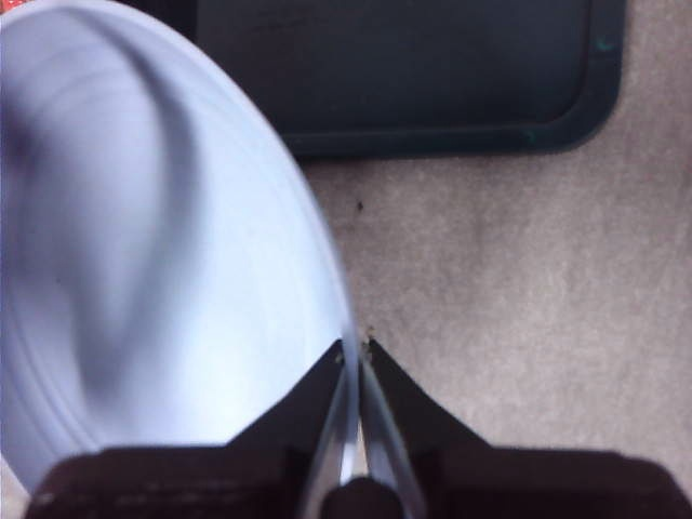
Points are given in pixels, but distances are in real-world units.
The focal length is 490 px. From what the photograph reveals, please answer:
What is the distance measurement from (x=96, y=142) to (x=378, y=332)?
141 millimetres

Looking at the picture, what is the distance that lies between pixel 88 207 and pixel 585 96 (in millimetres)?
193

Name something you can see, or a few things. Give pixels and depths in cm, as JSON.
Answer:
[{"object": "tray", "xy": [433, 75], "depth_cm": 21.7}, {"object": "plate", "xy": [141, 270], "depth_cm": 17.6}]

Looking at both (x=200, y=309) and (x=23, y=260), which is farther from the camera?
(x=23, y=260)

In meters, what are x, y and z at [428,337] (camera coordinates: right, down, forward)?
(0.034, 0.037, 0.223)

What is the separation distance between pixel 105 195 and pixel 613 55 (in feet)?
0.64

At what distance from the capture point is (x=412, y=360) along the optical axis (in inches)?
8.93

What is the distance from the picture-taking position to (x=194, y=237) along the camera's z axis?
0.16 meters

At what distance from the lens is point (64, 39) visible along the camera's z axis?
14.6cm

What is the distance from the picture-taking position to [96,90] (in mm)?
156

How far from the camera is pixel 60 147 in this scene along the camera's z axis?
0.562ft

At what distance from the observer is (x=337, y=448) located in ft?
0.34

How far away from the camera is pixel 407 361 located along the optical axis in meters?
0.23

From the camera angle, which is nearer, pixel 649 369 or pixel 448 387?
pixel 649 369

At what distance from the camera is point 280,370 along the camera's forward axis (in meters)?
0.16

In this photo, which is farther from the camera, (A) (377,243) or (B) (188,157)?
(A) (377,243)

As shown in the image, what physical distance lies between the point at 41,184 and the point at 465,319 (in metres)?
0.18

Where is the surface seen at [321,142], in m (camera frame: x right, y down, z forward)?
(-0.016, -0.057, 0.237)
